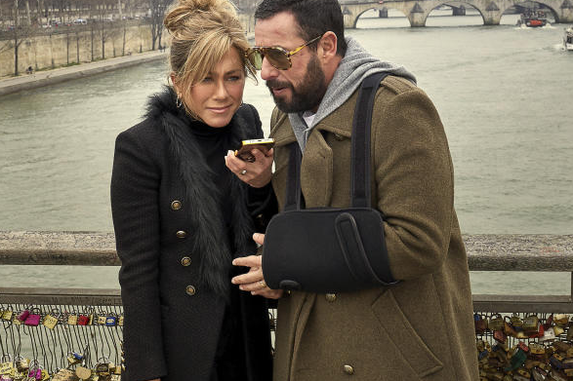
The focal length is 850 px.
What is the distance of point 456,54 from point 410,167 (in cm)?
3345

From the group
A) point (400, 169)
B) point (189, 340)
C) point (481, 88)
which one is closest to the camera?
point (400, 169)

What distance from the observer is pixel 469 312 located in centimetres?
146

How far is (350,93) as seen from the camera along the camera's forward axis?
4.43ft

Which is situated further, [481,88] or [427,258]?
[481,88]

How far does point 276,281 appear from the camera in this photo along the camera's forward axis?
4.36 feet

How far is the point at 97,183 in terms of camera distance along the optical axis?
43.1 ft

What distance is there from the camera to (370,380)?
4.56 ft

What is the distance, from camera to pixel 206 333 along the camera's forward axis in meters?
1.52

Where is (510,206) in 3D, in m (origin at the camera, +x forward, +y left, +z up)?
(10.74, -2.81, -0.20)

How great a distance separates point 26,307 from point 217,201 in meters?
0.64

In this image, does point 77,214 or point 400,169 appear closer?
point 400,169

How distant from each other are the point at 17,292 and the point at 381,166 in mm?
980

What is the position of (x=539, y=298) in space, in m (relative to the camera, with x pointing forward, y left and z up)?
(1.75, -0.52, -0.22)

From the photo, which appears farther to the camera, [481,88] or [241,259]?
[481,88]

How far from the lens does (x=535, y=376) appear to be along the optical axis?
1.79m

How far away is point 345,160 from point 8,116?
21.3m

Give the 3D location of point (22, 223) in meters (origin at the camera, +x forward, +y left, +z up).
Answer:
(11.14, 3.44, -0.43)

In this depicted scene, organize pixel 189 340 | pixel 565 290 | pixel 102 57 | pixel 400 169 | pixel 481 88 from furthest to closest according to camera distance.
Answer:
pixel 102 57 > pixel 481 88 > pixel 565 290 > pixel 189 340 > pixel 400 169

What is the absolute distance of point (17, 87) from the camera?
2650 centimetres

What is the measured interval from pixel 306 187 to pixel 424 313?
276 millimetres

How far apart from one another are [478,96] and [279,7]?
2028 cm

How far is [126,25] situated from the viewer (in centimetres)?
4242
